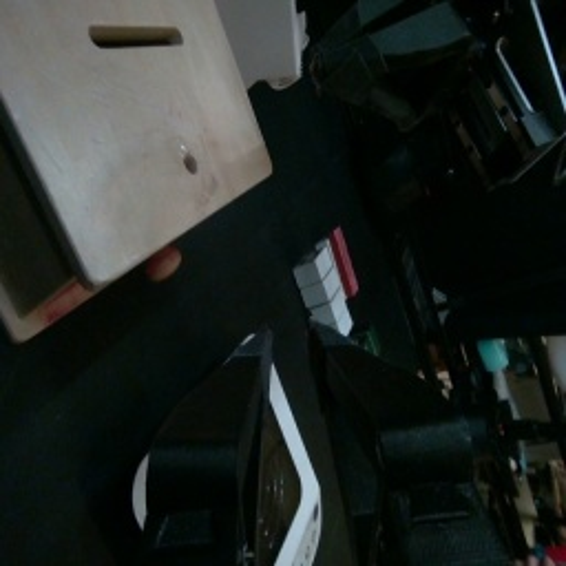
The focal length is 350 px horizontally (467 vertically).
Query: What's the depth to the spot at pixel (217, 465) (inches)? Return JSON.
Result: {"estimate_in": 2.7}
Query: Has the spot at pixel (449, 467) got more than 6 inches of space between it and the camera? Return JSON.
Result: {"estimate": false}
Query: The spot at pixel (401, 443) — depth (inches)? Return JSON.
Result: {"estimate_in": 2.8}
Query: depth from camera for the spot at pixel (441, 487)
In inches, please. Return JSON.
Result: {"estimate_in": 2.8}
